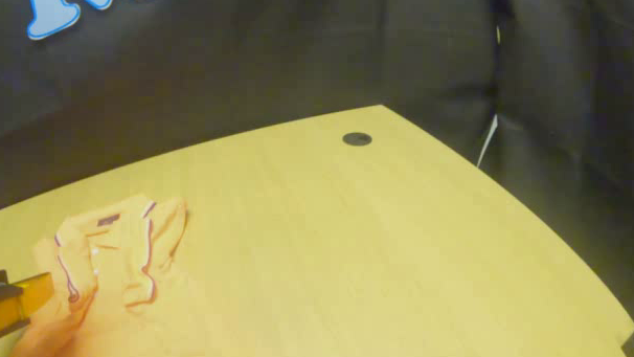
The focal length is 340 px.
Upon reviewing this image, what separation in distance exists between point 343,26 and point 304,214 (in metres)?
0.445

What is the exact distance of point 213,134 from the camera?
68.4 centimetres

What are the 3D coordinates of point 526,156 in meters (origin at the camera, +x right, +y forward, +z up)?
(0.432, 0.589, 0.070)

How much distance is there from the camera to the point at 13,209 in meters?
0.541

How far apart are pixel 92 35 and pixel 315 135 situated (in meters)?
0.485

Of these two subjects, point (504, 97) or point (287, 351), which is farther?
point (504, 97)

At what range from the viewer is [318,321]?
0.290 meters

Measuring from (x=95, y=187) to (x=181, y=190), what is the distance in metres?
0.224

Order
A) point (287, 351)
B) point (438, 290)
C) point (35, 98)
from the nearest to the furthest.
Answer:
point (287, 351) < point (438, 290) < point (35, 98)

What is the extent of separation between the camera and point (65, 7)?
0.399 meters

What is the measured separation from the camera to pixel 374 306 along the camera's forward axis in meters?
0.303

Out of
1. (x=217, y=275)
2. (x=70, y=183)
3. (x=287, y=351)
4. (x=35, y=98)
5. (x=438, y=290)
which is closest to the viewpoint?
(x=287, y=351)

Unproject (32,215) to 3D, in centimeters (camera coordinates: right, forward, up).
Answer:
(-58.7, 51.0, -6.1)

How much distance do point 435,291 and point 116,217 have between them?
0.491 m

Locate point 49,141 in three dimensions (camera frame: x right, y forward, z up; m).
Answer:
(-0.548, 0.536, 0.116)

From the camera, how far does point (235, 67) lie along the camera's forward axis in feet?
1.984

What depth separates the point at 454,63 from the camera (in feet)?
2.111

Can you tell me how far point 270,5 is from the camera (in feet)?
1.786

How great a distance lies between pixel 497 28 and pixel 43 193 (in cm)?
110.9

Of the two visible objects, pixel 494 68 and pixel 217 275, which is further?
pixel 494 68

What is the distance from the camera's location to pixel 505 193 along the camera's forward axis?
0.443 meters

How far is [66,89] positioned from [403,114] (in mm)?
711

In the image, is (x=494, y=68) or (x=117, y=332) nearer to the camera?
(x=117, y=332)
